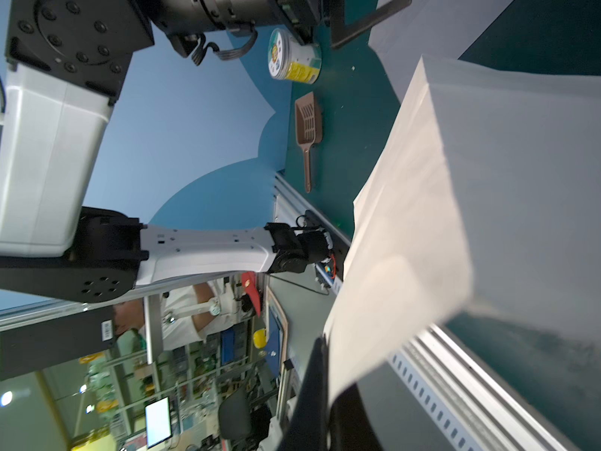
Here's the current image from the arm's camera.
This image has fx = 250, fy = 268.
**Depth of the spot at pixel (108, 37) from the viewer?**
Approximately 7.3 inches.

**Depth of the spot at pixel (98, 241) from the viewer?**
Approximately 12.5 inches.

**Depth of the spot at pixel (234, 150) from the viewer?**
Approximately 27.7 inches.

**Depth of the spot at pixel (354, 354) from the viewer?**
Approximately 3.2 inches.

**Depth of the spot at pixel (112, 82) from the viewer?**
Approximately 8.3 inches.

**Depth of the spot at pixel (370, 100) from the viewer?**
Approximately 15.6 inches.

**For this image, determine the depth of the spot at pixel (338, 72).**
Approximately 18.2 inches.

